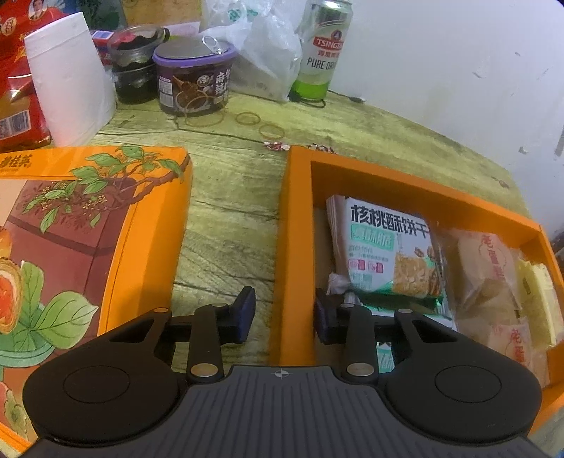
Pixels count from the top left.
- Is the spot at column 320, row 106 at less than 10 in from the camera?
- no
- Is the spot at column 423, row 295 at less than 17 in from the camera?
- yes
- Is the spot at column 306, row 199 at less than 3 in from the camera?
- no
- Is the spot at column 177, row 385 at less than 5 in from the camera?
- yes
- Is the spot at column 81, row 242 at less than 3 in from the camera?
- no
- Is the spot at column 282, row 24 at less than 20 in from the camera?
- yes
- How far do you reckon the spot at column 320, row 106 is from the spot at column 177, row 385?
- 15.5 in
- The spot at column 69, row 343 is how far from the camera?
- 4.1 in
